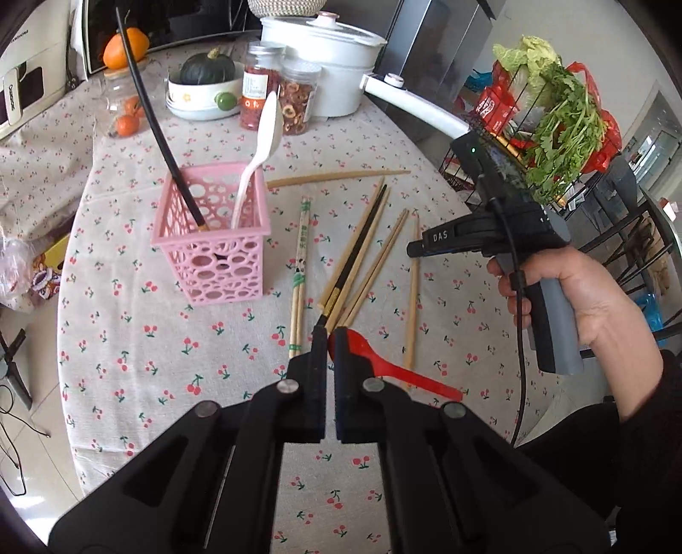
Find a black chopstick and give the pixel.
x=158, y=128

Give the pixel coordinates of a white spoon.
x=264, y=141

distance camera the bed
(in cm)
No bed visible.

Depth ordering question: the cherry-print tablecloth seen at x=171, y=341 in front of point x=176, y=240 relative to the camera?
No.

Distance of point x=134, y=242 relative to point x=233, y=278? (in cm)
14.6

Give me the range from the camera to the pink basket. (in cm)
14.5

